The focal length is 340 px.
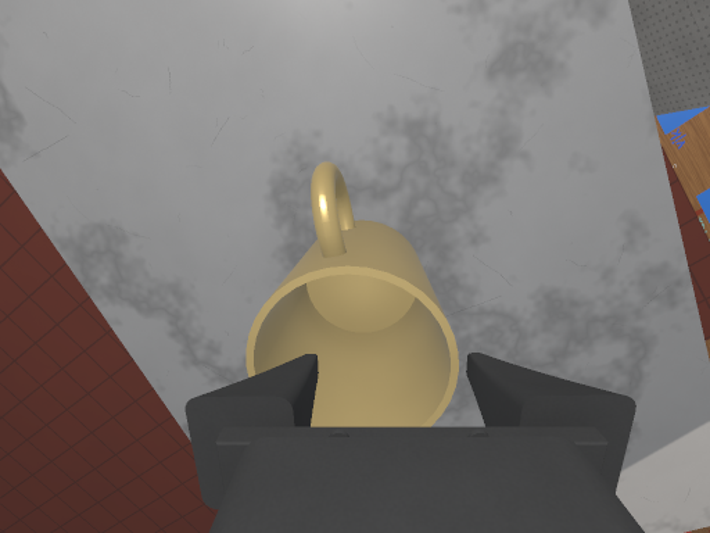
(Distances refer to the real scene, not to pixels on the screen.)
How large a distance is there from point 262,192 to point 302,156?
1.37 inches

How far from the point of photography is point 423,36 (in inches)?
7.51

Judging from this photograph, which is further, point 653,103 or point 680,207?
point 653,103

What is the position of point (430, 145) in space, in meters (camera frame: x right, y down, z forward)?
(0.045, -0.073, 0.206)

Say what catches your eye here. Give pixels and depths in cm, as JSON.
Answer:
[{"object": "mug", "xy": [359, 321], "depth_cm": 23.7}]

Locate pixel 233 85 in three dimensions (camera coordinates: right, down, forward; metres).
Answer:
(-0.072, -0.107, 0.204)

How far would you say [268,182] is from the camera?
0.22 m

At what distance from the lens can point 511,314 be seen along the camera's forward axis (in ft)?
0.77

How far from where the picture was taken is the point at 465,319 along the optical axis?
9.30 inches

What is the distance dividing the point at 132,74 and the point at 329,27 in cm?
12.1

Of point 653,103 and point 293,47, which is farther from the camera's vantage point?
point 653,103

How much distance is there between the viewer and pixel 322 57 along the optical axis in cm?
19.7

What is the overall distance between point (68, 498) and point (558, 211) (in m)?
0.46

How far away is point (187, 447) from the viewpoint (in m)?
0.28

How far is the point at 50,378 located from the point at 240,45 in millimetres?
287

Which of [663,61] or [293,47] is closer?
[293,47]

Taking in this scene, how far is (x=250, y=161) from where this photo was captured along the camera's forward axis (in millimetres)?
215

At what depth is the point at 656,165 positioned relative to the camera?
20.2 cm
